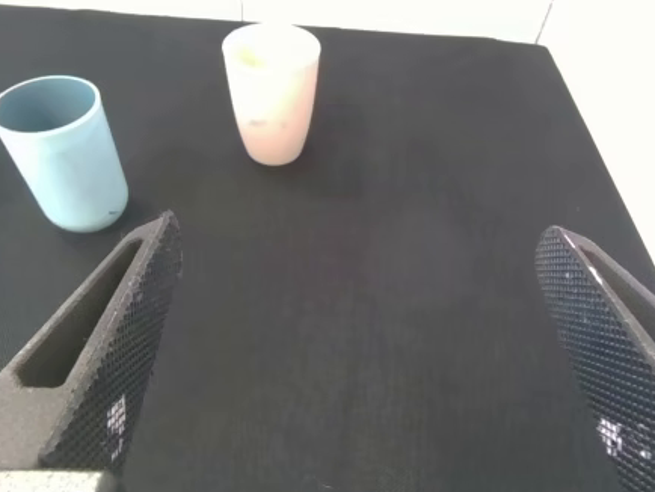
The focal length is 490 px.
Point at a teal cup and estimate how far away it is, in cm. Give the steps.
Pixel: (64, 150)
Edges: (24, 177), (109, 126)
Span in pixels = √((109 − 24)² + (177 − 126)²) = 99 px
Actual span ≈ 6.9 cm
Distance = focal length × actual span / span in pixels = 490 × 6.9 / 99 = 34.2 cm
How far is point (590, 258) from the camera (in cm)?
11.0
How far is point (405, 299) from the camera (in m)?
0.365
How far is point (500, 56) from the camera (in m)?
0.615
